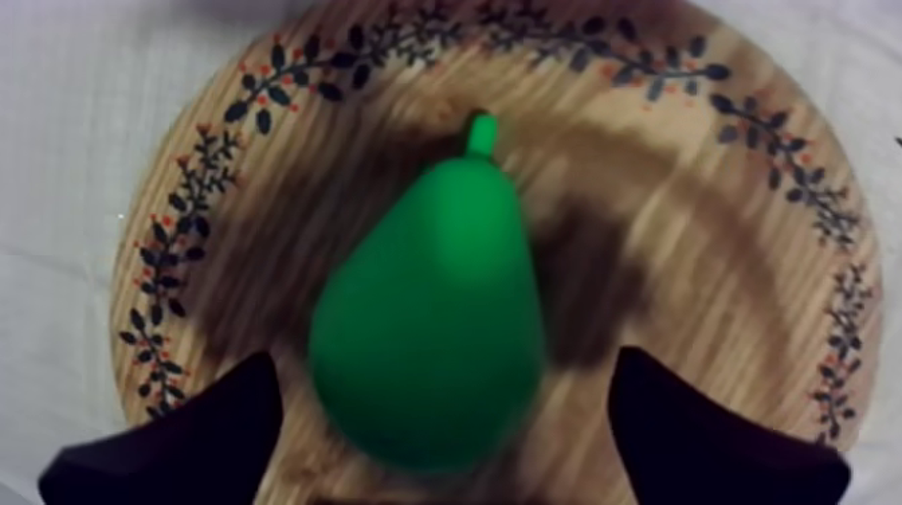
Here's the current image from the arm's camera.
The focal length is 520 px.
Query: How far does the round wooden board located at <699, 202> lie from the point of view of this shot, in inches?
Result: 6.0 in
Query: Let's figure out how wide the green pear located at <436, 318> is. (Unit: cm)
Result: 6.9 cm
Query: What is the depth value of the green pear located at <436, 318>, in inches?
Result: 4.6 in
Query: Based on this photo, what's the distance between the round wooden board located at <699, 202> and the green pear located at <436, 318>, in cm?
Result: 9.3 cm
